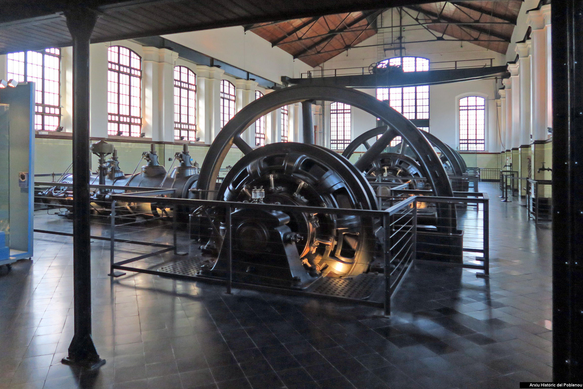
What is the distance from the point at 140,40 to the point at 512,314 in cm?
1419

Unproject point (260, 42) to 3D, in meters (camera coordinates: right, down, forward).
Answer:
(-1.47, -7.22, 20.36)

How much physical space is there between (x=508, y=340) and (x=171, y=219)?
576 centimetres

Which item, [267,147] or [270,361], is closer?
[270,361]

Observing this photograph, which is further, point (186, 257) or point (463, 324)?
point (186, 257)

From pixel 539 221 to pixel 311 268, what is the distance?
5.61 m

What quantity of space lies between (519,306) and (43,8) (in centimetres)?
366

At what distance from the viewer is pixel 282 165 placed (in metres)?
4.08

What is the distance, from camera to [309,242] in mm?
3762

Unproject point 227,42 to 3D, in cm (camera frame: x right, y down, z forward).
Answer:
(-266, -635, 1789)

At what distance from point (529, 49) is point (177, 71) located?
1220cm

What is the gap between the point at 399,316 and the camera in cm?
293

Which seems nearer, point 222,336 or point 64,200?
point 222,336

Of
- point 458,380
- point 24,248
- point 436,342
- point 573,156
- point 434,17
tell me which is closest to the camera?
point 573,156

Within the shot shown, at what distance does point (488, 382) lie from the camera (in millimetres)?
2051

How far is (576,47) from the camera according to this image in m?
1.51

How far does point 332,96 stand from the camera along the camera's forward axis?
177 inches

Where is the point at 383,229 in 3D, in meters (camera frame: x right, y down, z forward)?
(0.69, 0.26, 3.22)

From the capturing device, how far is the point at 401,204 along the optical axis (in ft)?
11.2

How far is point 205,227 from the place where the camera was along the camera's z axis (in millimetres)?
5473

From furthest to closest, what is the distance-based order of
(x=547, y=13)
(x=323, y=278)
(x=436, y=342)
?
1. (x=547, y=13)
2. (x=323, y=278)
3. (x=436, y=342)

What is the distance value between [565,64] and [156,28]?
2429mm

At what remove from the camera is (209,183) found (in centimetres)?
504
